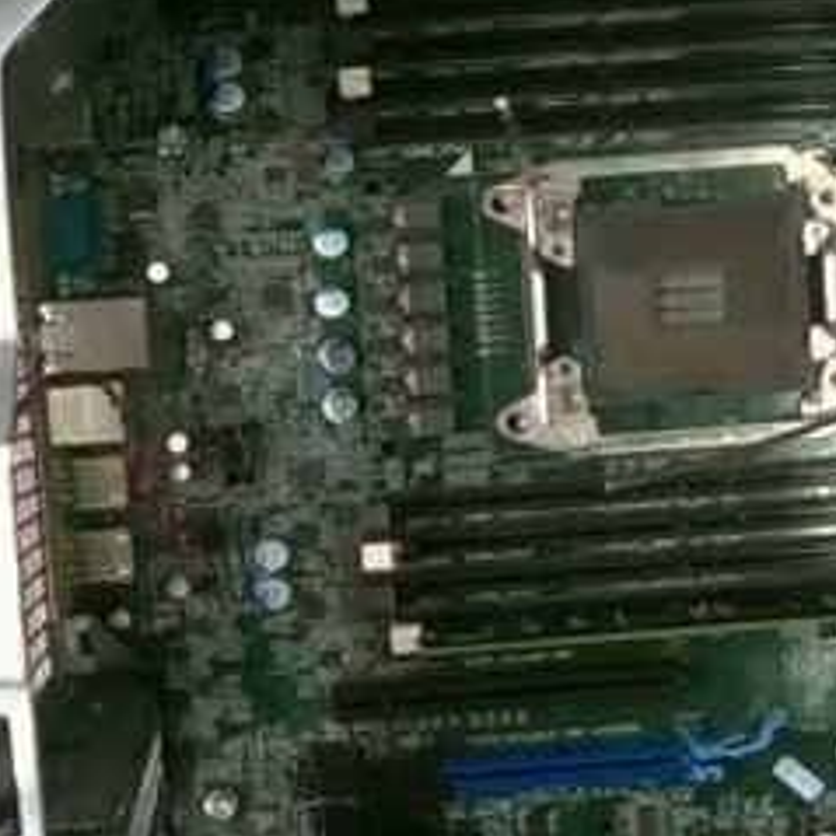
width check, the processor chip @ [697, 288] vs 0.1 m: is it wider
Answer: nope
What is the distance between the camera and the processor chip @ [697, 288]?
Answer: around 0.351 m
